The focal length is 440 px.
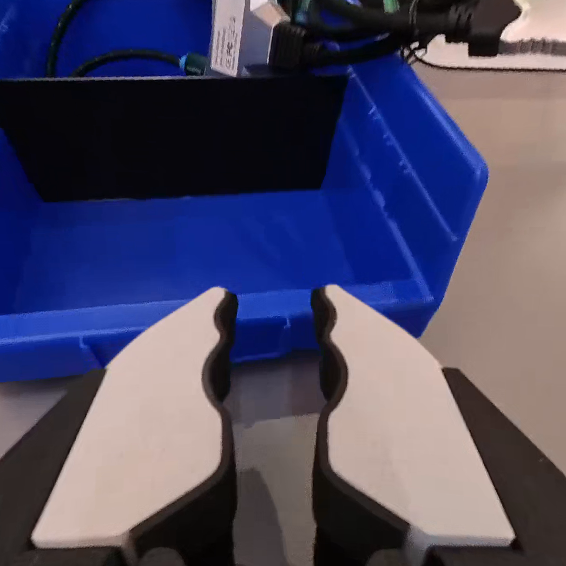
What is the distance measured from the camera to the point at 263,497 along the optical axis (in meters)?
0.168

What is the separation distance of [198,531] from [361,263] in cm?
19.1

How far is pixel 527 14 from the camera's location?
0.464 m

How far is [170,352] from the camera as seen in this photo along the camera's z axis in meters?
0.096

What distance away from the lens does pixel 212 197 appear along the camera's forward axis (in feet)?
0.981

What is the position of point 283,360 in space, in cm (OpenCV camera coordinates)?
(0.0, 4.1, 21.5)

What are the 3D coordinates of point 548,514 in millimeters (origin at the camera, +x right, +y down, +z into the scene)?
(39, 35, 62)

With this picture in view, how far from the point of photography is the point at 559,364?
8.77 inches

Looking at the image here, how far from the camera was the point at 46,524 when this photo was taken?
0.196 feet

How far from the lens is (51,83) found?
0.768 ft

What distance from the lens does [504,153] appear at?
1.200 feet

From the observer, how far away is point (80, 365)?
0.169 m

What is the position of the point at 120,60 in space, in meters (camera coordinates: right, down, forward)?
(-0.126, -0.167, 0.356)
